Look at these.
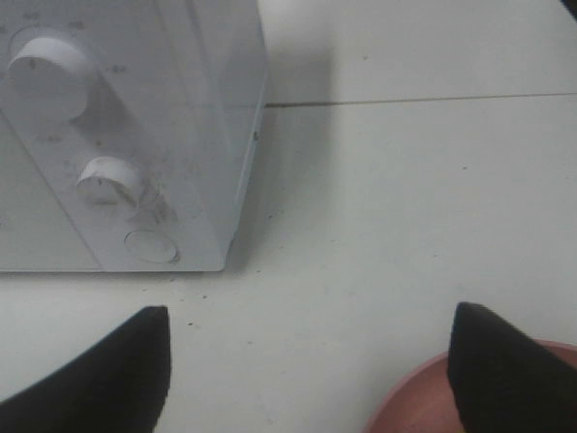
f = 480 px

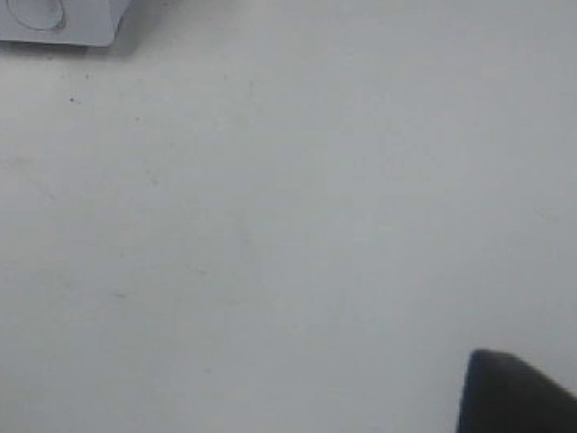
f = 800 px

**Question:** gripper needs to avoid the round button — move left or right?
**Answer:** right

